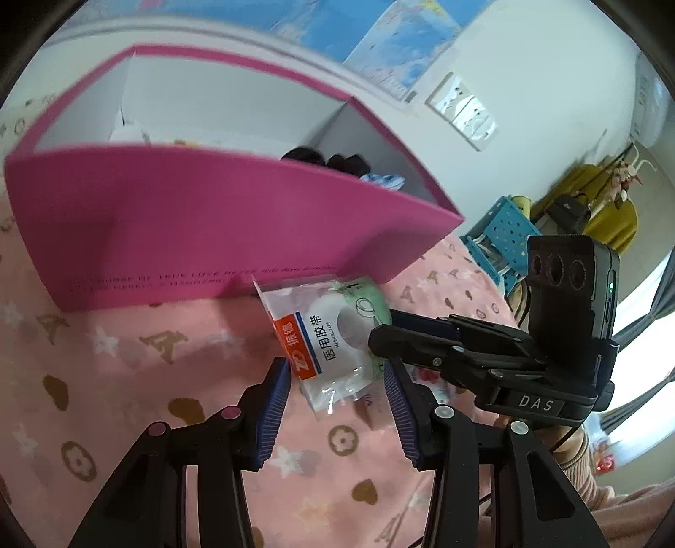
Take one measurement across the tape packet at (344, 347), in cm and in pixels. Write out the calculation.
Actual size: about 6.8 cm
Edges: (315, 283), (364, 390)
Size in pixels = sqrt((364 - 315)^2 + (390 - 283)^2) = 118 px
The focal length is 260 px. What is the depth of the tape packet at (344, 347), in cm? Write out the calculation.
Depth = focal length * actual size / size in pixels = 260 * 6.8 / 118 = 15.0 cm
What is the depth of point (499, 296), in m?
0.430
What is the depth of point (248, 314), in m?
0.165
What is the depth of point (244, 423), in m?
0.073
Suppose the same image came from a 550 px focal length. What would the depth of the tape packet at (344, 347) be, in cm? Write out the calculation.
Depth = focal length * actual size / size in pixels = 550 * 6.8 / 118 = 31.7 cm
